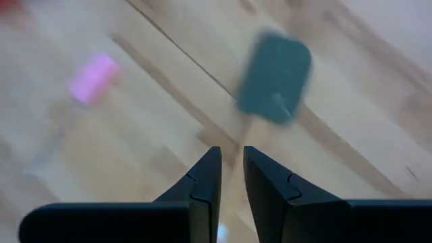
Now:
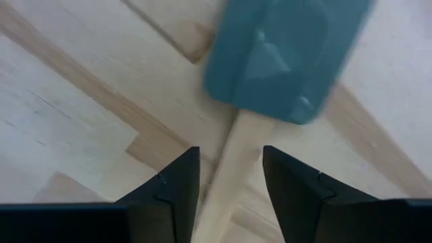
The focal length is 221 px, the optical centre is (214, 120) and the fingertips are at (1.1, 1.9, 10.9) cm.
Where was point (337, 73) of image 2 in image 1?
[301, 95]
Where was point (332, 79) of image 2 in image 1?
[298, 97]
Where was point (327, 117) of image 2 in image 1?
[302, 125]
